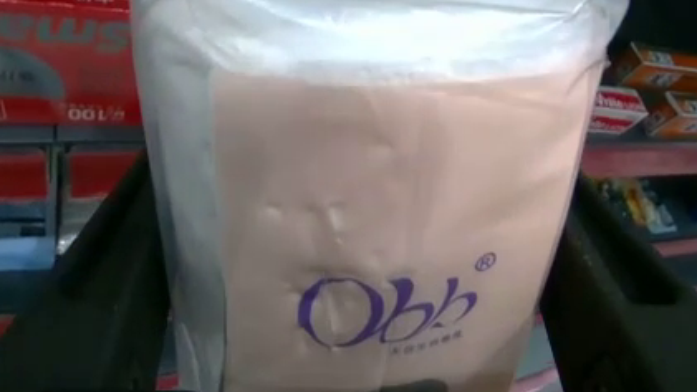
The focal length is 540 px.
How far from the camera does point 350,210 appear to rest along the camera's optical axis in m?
0.078

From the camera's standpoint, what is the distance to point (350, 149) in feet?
0.241

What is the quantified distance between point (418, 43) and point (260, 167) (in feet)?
0.089

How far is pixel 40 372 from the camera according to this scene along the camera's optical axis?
6.7 cm

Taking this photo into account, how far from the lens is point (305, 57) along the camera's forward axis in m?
0.069

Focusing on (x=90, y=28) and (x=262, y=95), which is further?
(x=90, y=28)

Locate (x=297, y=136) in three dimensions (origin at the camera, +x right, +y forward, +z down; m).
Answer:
(-0.007, 0.072, -0.008)

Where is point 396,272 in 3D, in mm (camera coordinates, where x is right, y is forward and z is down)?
(7, 85, 12)

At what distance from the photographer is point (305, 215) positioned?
0.257 feet

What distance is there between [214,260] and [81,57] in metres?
0.315

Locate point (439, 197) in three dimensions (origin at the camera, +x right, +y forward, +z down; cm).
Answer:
(1.3, 8.0, 0.0)

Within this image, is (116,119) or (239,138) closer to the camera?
(239,138)

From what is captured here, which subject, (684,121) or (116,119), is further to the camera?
(684,121)

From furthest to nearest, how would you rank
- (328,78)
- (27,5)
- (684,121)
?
1. (684,121)
2. (27,5)
3. (328,78)

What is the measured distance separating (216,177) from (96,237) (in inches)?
1.09

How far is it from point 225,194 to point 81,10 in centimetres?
29.1

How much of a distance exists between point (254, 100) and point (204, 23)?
0.012 metres

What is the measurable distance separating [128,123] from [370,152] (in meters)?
0.387

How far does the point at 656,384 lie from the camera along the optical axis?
2.95 inches

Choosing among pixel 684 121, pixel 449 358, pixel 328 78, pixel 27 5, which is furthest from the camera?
pixel 684 121

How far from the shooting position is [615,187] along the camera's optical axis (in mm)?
1218

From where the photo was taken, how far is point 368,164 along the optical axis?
75 millimetres

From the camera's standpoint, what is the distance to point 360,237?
0.265 ft
